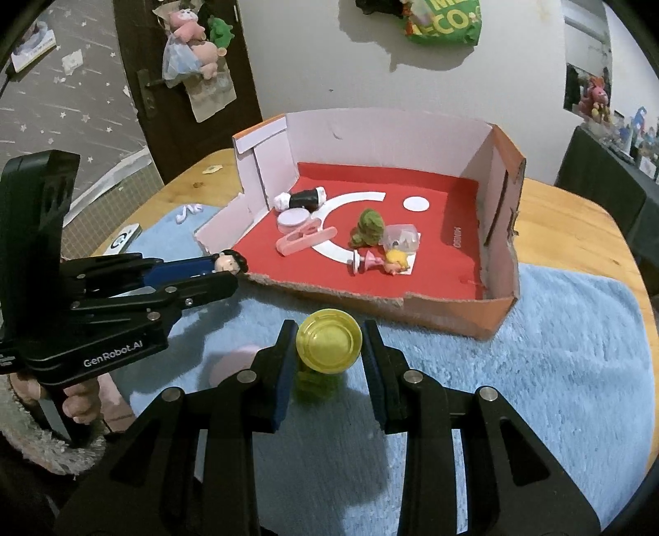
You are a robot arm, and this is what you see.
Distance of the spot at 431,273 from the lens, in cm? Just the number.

21.1

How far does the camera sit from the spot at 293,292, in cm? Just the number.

21.0

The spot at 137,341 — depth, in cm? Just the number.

8.8

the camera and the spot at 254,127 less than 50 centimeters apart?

yes

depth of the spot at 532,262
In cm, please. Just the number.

21.2

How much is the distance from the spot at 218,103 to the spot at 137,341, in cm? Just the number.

149.3

